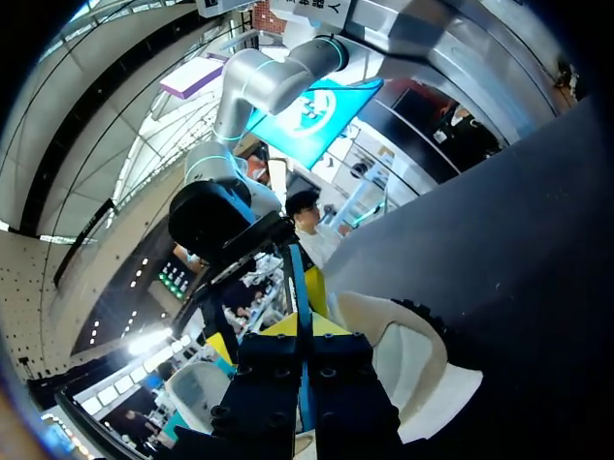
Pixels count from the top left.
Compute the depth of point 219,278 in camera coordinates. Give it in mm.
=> Around 201 millimetres.
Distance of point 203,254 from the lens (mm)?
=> Around 190 millimetres.
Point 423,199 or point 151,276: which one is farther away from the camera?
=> Point 151,276.
